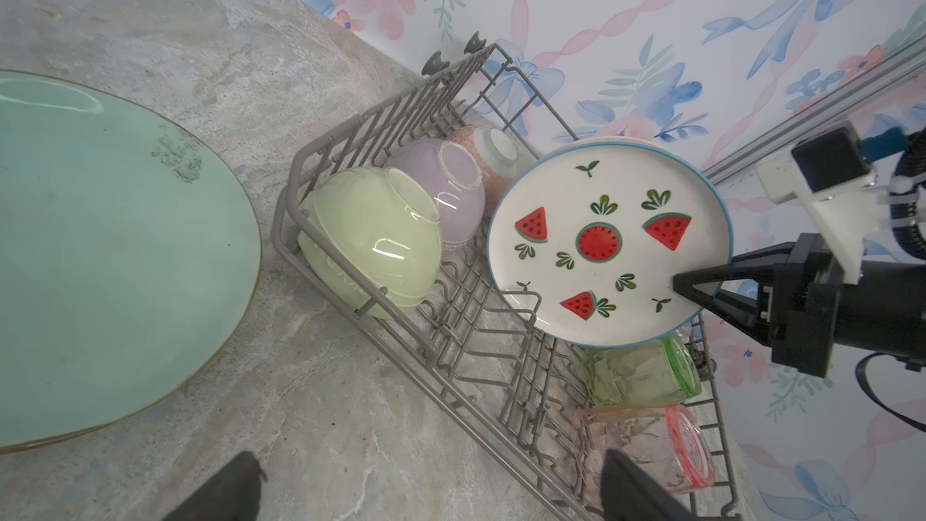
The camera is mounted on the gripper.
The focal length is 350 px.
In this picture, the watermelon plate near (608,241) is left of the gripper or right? right
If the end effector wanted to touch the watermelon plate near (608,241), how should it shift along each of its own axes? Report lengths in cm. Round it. right by 18 centimeters, down by 4 centimeters and forward by 25 centimeters
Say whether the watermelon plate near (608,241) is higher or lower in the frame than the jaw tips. higher
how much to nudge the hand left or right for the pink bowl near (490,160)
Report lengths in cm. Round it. right by 8 centimeters
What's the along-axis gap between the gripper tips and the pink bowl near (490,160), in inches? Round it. roughly 14 inches
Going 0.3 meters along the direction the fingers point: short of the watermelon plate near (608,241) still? no
